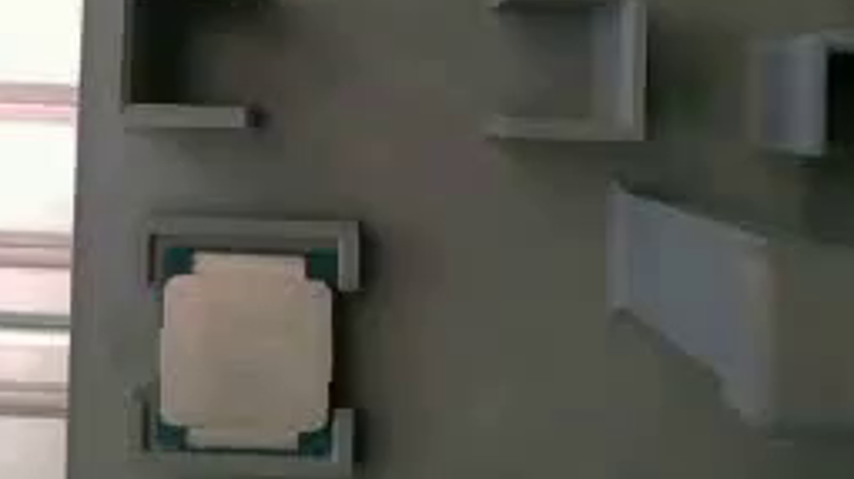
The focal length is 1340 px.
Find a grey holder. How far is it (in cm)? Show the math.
Pixel: (802, 326)
Opposite edges: (738, 414), (783, 238)
Size in the image = sqrt((783 - 738)**2 + (414 - 238)**2) = 182 px
Physical size ~ 3.0 cm
Depth = focal length * physical size / size in the image = 1340 * 3.0 / 182 = 22.1 cm
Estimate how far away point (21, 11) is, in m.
0.361
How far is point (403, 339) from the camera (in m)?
0.350
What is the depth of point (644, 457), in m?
0.350
